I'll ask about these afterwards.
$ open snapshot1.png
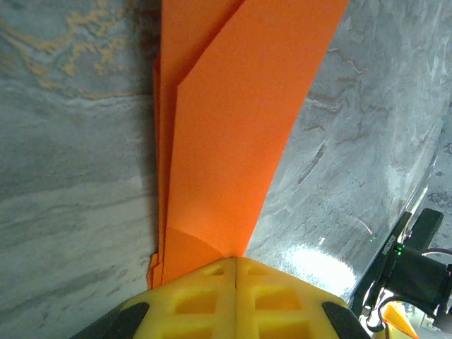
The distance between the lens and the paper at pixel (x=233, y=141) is 71 millimetres.
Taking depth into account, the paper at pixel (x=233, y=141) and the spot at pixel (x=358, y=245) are 216 millimetres apart.
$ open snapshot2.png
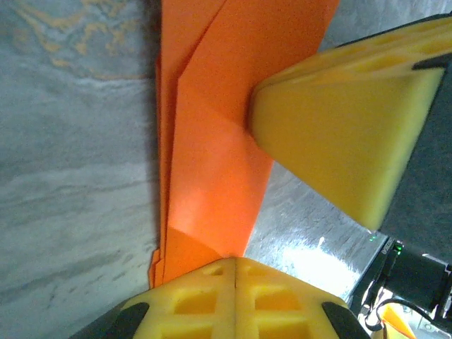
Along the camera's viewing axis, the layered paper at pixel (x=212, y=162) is 70 millimetres out.
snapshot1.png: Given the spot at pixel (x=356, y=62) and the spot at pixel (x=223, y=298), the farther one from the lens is the spot at pixel (x=356, y=62).
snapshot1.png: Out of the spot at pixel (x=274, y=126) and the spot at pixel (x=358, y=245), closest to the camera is the spot at pixel (x=274, y=126).
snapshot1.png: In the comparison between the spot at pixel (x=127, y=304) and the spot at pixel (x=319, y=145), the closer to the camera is the spot at pixel (x=127, y=304).
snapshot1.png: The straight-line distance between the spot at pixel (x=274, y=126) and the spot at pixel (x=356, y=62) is 70 millimetres.
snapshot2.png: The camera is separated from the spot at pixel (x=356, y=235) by 226 millimetres.
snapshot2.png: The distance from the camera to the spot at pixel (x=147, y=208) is 62 millimetres.
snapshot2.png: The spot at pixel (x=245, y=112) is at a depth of 73 millimetres.
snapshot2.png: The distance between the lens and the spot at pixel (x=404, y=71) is 50 millimetres.
